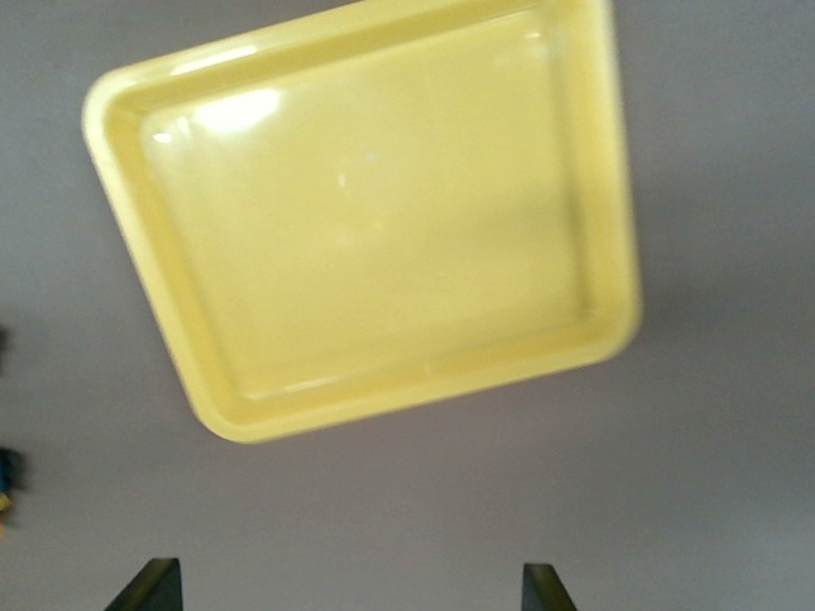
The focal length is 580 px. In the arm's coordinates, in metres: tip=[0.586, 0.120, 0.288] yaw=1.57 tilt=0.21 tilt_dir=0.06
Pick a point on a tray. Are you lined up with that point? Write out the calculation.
Tray: at (369, 195)
Going straight down, the gripper lands at: (371, 316)
Offset right in the picture: about 0.001 m
Offset up in the picture: about 0.089 m
Picture right, in the arm's axes = (cos(yaw), sin(yaw)) = (cos(1.57), sin(1.57)) = (0.001, 1.000)
Picture up, in the arm's axes = (-sin(yaw), cos(yaw)) = (-1.000, 0.001)
Move = offset right * picture right + offset up * picture up = 0.001 * (0.001, 1.000) + 0.089 * (-1.000, 0.001) = (-0.089, 0.001) m
Goal = tip + move = (0.586, 0.120) + (-0.089, 0.001) = (0.497, 0.121) m
Distance to move = sqrt((-0.089)^2 + 0.001^2) = 0.089 m
Lined up (within 0.02 m)? 0.089 >= 0.02, so no
